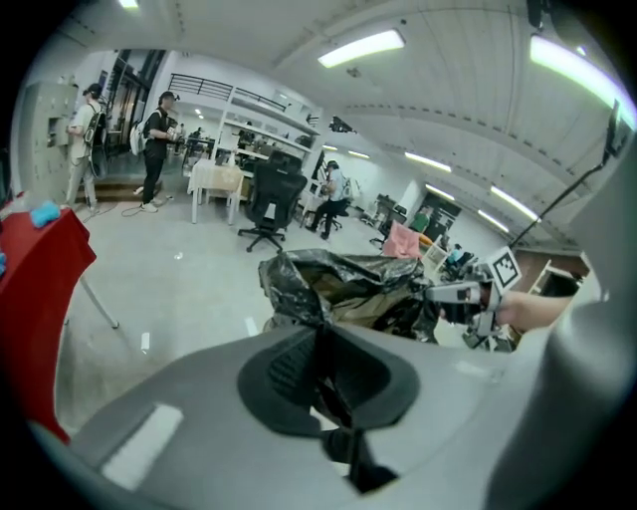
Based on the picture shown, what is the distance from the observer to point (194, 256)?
1.255 m

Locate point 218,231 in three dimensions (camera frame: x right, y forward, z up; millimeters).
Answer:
(-1309, 1738, 251)

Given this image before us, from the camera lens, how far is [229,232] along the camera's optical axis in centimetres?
182.7

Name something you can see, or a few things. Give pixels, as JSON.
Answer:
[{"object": "bag", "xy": [343, 290]}]

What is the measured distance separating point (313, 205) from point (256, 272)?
168.2 cm

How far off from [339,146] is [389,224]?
425.2 centimetres

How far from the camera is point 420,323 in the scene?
20.3 cm

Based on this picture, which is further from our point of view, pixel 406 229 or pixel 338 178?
pixel 406 229

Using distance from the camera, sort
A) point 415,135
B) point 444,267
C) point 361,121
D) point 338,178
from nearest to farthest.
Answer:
1. point 338,178
2. point 415,135
3. point 361,121
4. point 444,267

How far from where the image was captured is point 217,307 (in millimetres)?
978

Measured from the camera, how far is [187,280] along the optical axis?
3.356ft

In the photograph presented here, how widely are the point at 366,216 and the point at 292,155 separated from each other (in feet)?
17.724

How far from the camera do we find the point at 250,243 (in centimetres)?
182.7

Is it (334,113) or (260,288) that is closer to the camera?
(260,288)

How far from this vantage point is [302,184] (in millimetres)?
1387

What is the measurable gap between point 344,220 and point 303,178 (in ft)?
12.308

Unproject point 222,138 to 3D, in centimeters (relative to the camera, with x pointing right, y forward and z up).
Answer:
(-165.3, 195.6, 192.1)

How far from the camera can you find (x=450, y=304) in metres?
0.209
